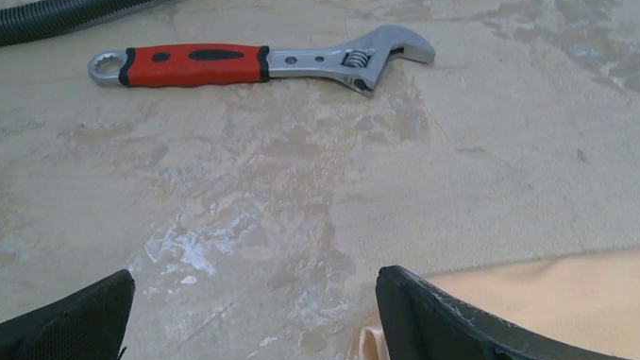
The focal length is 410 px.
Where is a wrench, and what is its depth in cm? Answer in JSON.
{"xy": [204, 63], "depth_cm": 29.1}
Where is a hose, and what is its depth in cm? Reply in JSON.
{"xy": [35, 21], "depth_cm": 32.0}
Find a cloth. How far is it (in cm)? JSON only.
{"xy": [591, 300], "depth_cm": 18.4}
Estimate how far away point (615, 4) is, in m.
0.337
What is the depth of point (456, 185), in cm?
24.9
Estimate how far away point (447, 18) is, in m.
0.334
